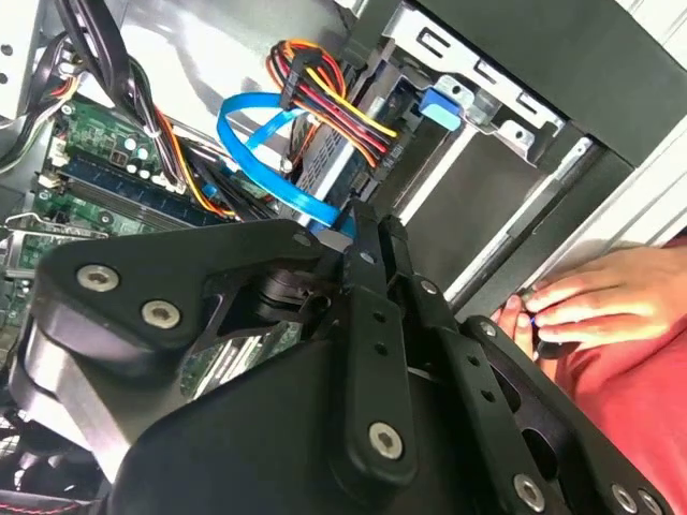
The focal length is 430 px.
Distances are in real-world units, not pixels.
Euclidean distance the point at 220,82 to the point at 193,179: 8.3 centimetres
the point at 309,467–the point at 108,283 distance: 4.4 centimetres
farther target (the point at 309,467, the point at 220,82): the point at 220,82
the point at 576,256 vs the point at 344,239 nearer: the point at 344,239
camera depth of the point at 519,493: 6.4 centimetres
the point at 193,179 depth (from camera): 27.0 centimetres
